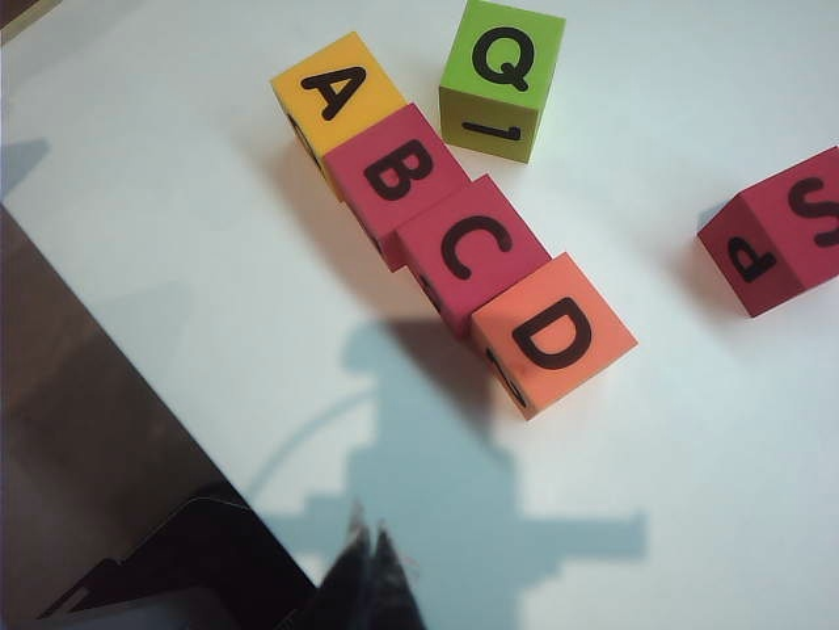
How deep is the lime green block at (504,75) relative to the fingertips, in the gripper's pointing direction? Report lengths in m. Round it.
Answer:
0.24
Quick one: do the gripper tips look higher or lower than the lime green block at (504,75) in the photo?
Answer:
lower
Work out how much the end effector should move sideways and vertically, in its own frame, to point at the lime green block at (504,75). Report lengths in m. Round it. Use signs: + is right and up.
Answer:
+0.04, +0.03
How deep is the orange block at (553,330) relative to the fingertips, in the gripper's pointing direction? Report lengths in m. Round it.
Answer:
0.15
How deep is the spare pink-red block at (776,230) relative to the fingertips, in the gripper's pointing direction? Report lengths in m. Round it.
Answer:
0.18
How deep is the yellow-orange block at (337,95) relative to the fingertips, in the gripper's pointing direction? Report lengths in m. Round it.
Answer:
0.23
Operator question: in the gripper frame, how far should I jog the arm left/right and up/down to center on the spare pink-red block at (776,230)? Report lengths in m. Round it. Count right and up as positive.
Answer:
+0.15, -0.02
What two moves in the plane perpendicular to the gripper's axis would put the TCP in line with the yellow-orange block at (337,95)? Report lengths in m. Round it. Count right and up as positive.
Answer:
-0.04, +0.02
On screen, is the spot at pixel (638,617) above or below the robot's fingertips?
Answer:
below
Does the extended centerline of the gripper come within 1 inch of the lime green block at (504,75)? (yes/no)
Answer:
no
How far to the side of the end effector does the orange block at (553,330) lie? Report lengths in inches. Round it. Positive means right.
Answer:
+2
